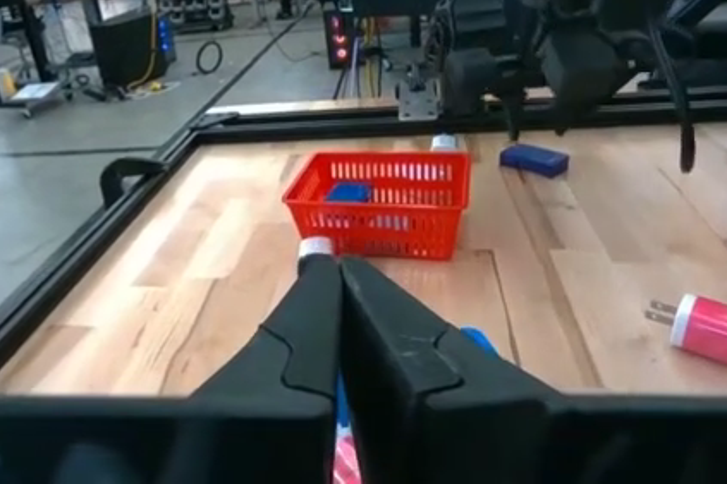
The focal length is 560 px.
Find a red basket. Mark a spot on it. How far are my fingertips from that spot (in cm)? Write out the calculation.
Where the fingertips would meet: at (338, 277), depth: about 11.0 cm
Red basket: at (403, 225), depth: about 45.1 cm
Forward = object depth - fingertip depth = 45.1 - 11.0 = 34.1 cm
Right of the fingertips: about 8.4 cm
Down from the fingertips: about 1.8 cm
Distance = sqrt(forward^2 + right^2 + down^2) = sqrt(34.1^2 + 8.4^2 + 1.8^2) = 35.2 cm
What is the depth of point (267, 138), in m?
0.765
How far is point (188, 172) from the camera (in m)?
0.698
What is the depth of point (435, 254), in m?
0.458
